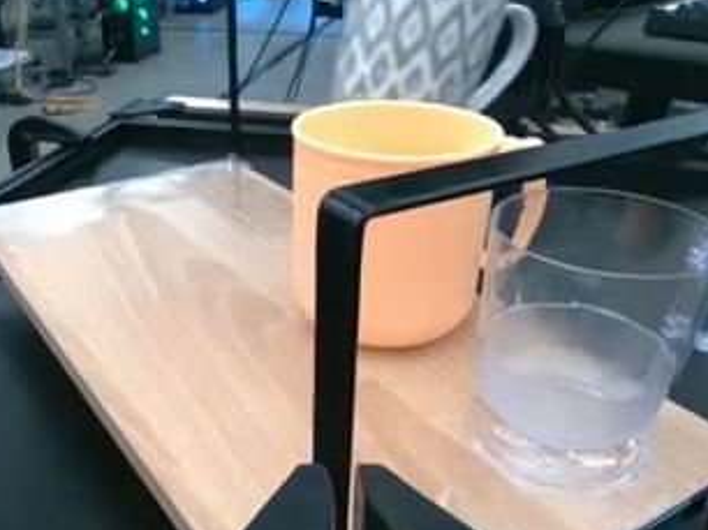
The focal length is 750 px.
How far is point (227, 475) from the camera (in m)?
0.281
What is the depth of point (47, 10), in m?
4.942
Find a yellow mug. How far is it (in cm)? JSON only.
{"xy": [436, 265], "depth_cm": 31.3}
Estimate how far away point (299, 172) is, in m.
0.313
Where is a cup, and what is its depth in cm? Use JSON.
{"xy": [584, 408], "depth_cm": 25.4}
